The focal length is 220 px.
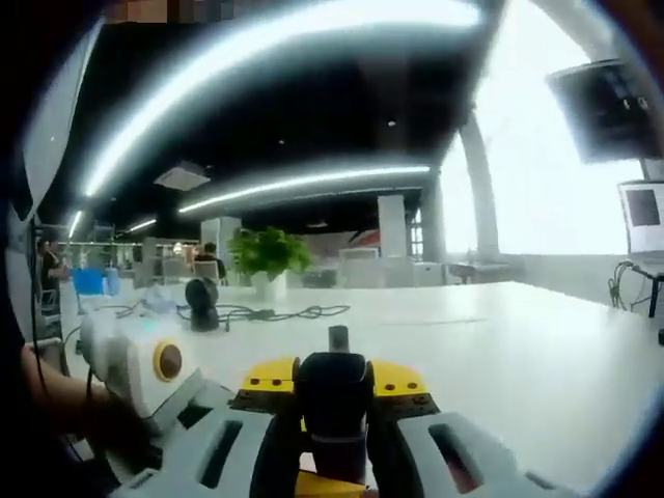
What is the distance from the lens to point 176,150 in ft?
7.738

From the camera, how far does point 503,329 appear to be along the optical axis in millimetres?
384

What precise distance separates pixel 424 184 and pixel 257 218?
4.046 metres

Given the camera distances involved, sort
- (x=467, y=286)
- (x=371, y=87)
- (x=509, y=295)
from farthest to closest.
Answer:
(x=371, y=87), (x=467, y=286), (x=509, y=295)

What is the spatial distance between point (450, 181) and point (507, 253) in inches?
81.10

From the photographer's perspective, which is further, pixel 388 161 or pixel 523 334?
pixel 388 161

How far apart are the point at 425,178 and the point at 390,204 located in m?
1.095

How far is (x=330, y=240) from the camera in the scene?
5.032m

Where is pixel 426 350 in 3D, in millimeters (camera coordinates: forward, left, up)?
(364, -157, -175)

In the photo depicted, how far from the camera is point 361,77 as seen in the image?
1736 mm

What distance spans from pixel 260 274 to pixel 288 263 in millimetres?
136

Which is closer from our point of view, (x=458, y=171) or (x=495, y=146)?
(x=495, y=146)

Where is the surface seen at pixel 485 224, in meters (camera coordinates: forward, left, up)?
(2.145, -1.645, 0.368)

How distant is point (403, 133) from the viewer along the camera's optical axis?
111.66 inches

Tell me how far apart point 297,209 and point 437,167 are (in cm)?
325.4

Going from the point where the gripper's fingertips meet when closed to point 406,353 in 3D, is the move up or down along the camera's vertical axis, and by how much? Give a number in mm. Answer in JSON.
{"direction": "down", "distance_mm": 122}

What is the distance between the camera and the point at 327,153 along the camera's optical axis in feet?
10.928

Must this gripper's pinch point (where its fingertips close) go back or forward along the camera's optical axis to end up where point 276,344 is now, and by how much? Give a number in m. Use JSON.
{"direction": "forward", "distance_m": 0.298}

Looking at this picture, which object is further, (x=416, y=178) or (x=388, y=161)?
(x=416, y=178)

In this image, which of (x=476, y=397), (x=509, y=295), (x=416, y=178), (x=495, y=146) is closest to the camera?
(x=476, y=397)

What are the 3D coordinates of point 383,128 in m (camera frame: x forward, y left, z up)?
(2.710, -0.579, 1.823)

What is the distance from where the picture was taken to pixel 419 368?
0.299 meters

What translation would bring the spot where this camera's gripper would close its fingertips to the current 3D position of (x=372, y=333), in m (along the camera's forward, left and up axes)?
(0.362, -0.060, -0.125)

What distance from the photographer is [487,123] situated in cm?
164.6

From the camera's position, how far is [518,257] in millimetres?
1454

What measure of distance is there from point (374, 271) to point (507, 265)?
1329mm

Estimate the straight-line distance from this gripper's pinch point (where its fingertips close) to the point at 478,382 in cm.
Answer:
23.1
